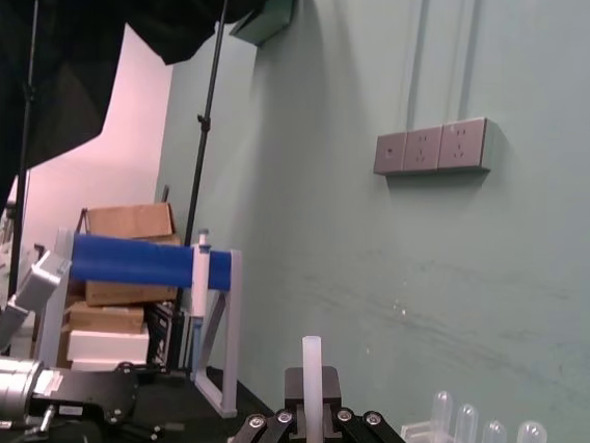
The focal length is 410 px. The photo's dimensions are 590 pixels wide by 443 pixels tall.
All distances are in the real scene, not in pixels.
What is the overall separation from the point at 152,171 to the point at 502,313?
7.716 ft

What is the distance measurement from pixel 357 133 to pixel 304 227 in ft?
1.01

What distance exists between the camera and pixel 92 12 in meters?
1.21

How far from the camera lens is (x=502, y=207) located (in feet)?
2.34

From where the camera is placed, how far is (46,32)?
115.5 centimetres

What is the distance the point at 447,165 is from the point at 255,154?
0.88 metres

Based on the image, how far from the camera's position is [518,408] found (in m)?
0.64

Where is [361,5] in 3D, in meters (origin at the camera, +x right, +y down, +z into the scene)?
(0.179, -0.578, 1.113)

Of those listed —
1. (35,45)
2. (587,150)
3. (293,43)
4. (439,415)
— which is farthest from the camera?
(293,43)

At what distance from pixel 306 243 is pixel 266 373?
0.44 metres

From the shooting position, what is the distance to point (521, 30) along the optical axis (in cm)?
72.9

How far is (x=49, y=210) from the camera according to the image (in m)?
2.34

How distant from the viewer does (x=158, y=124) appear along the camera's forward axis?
261.2cm

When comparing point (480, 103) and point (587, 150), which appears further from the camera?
point (480, 103)

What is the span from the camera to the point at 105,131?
2462mm

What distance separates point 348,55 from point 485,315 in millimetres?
769

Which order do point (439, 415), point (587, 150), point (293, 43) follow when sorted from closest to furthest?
point (439, 415)
point (587, 150)
point (293, 43)

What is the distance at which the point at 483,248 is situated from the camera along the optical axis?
73.1cm

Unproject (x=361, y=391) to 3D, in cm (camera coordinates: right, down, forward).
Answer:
(15.3, 38.8, 92.2)

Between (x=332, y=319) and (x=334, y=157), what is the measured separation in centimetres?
43.3

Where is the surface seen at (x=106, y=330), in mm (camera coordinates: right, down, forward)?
(-797, 459, 1689)

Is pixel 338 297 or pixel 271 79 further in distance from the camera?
pixel 271 79

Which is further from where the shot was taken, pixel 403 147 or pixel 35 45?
pixel 35 45
